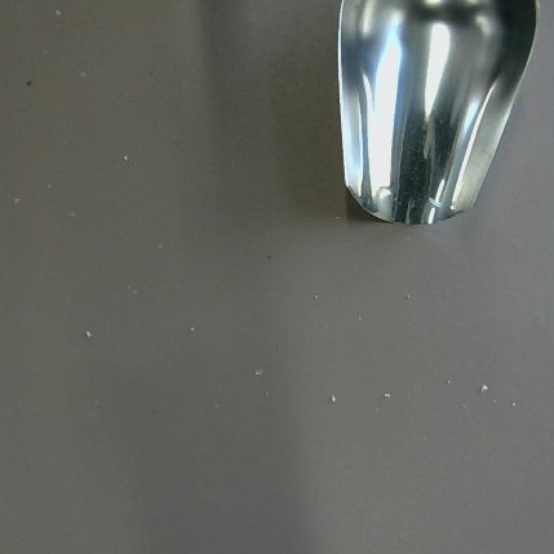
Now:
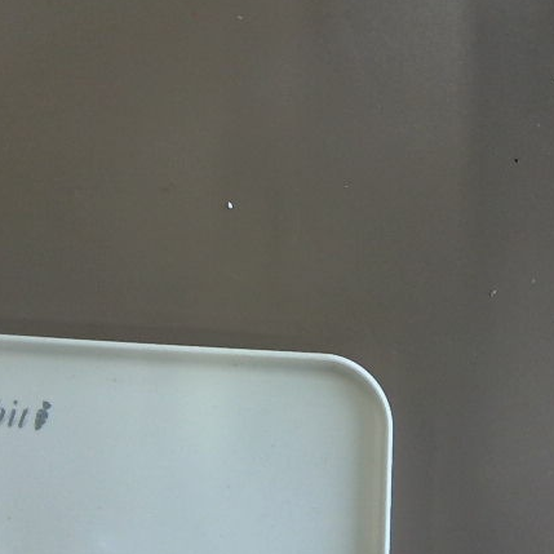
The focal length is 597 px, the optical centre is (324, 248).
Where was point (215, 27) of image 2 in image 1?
out of view
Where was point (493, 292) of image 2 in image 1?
[16, 199]
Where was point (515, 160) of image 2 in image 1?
[28, 83]
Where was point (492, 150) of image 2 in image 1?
[8, 76]
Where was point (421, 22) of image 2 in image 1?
out of view
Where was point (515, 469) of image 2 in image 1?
[46, 352]
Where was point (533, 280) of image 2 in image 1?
[49, 185]
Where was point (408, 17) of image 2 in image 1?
out of view
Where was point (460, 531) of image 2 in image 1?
[2, 415]
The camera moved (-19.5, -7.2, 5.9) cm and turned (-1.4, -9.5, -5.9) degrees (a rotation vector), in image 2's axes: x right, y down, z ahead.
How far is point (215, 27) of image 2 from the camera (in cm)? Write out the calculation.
Match in image 1: out of view, so can't triangulate
Depth by eye ≈ 33.0 cm
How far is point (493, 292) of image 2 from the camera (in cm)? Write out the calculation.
Match in image 1: (16, 199)
Lens distortion: small
Corrected for the turn = (16, 199) rotated by (1.4, 9.5, 5.9) degrees = (138, 163)
Parallax in x = 138 - 493 = -355 px
Pixels from centre = 138 - 324 = -186 px
Depth = (focal length · move right - pixels from centre · move ahead) / parallax = (597 · (-19.5) - (-186) · 5.9) / (-355) = (-11641.5 - (-1097.4)) / (-355) = -10544.1 / (-355) = 29.7 cm
